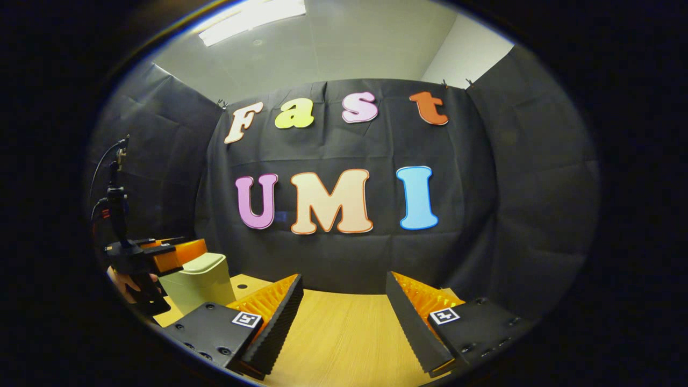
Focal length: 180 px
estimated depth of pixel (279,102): 35.2 in
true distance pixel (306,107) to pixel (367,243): 35.6 in
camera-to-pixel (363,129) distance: 31.3 in
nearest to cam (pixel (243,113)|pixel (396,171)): pixel (396,171)
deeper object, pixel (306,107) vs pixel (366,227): pixel (306,107)
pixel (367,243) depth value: 27.8 in
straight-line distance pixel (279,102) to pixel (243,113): 11.7 in
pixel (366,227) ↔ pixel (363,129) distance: 21.2 in
